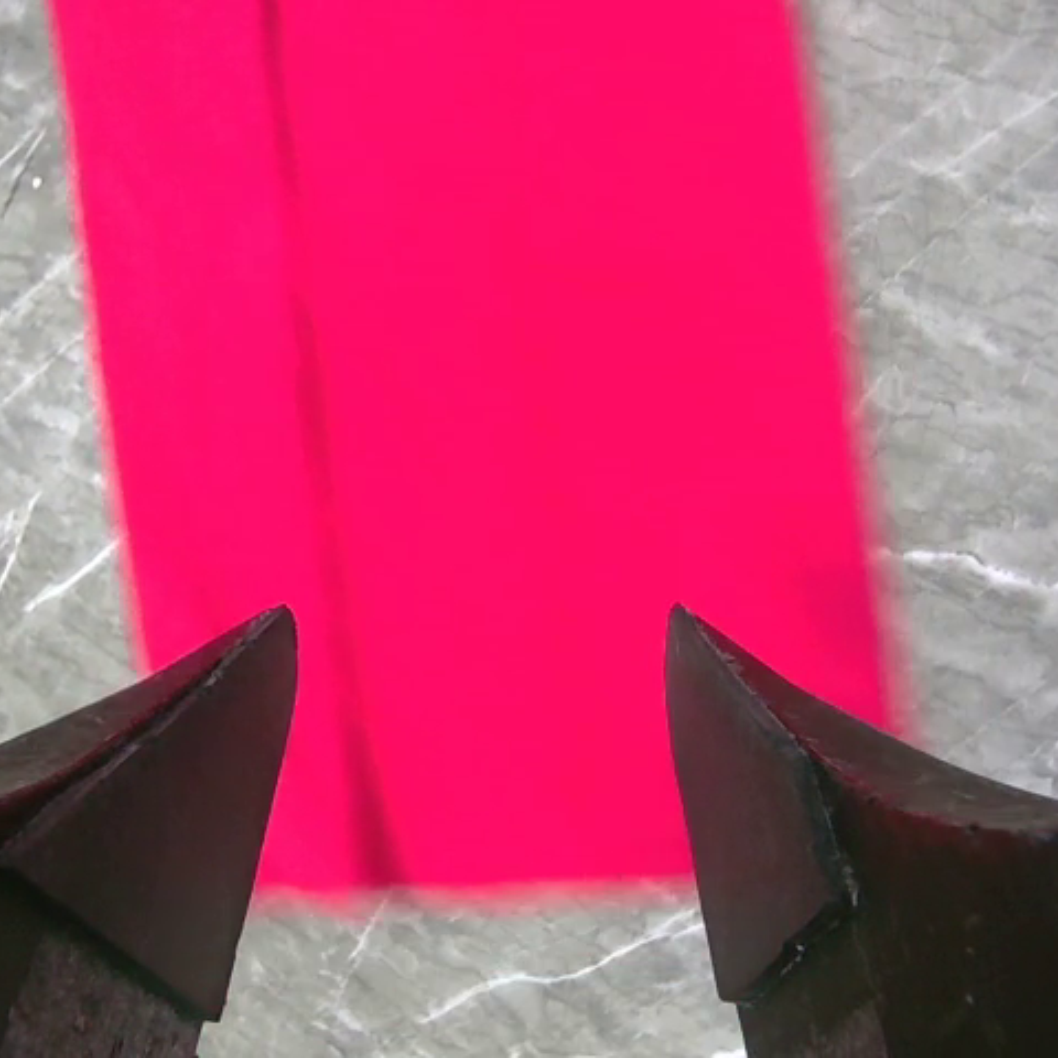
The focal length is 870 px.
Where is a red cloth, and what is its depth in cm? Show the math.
Location: (472, 358)
Edge pixels: (118, 472), (848, 377)
Apparent span = sqrt((848 - 118)^2 + (472 - 377)^2) = 736 px
True span ≈ 27.0 cm
Depth = focal length * true span / apparent span = 870 * 27.0 / 736 = 31.9 cm
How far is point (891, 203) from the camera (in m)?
0.262
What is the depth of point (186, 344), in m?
0.328
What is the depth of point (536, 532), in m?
0.292
